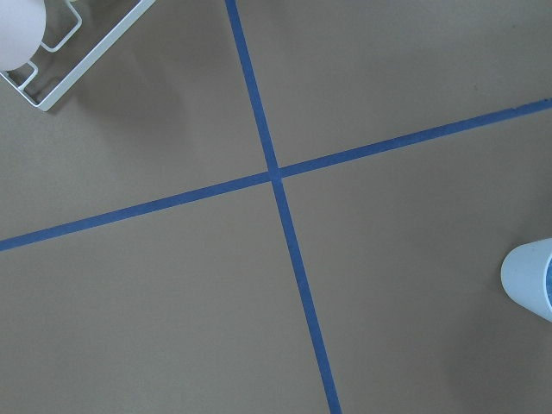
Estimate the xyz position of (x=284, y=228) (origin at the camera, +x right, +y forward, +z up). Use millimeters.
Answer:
(7, 378, -19)

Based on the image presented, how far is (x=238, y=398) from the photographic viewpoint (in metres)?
0.369

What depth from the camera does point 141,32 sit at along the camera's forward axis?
15.70 inches

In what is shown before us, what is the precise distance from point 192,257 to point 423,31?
30.9 cm

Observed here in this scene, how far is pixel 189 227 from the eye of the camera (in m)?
0.382

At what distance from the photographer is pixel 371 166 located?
379 mm

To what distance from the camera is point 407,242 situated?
1.220 ft

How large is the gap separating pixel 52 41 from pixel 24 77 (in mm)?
45

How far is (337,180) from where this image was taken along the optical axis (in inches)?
14.92

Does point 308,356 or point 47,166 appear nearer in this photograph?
point 308,356

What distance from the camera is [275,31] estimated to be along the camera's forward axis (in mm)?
392

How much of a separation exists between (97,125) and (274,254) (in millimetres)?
215

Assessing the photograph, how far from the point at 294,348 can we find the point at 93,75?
0.329 meters

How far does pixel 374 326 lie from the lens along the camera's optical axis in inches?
14.48

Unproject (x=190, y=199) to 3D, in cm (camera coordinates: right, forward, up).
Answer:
(-8.3, 38.4, 0.9)

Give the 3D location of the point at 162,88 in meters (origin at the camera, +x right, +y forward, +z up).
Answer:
(-0.112, 0.394, 0.119)

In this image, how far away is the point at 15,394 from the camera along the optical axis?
1.240 ft

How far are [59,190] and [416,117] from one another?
13.79 inches

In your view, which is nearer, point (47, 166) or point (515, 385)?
point (515, 385)

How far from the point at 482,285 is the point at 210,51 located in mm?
340
